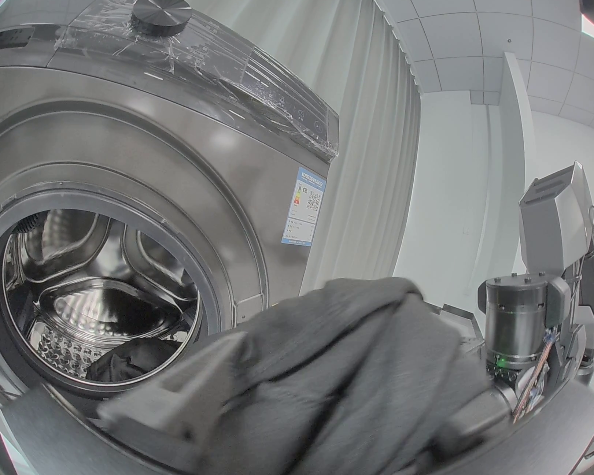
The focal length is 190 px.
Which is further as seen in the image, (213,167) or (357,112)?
(357,112)

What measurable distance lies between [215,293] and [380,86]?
5.664ft

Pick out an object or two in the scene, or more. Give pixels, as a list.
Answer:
- drum (96, 299)
- garment (331, 386)

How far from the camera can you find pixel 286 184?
0.245m

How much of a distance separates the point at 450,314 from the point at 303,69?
269.6 cm

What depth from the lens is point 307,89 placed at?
9.29 inches

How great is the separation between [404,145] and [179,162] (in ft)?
7.031

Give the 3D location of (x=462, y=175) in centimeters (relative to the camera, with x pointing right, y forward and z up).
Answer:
(202.4, 178.4, 74.9)

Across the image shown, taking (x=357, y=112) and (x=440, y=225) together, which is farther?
(x=440, y=225)

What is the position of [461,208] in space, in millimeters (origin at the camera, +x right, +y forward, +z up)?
(1961, 1800, 336)

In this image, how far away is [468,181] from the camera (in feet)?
5.722

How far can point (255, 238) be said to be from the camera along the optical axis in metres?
0.233

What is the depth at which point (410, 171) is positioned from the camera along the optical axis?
79.00 inches

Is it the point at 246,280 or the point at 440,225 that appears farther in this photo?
the point at 440,225

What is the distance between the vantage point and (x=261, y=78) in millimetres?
177

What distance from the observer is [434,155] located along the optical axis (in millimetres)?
1988

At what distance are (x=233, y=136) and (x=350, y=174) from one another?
39.73 inches

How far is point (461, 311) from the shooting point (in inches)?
68.06
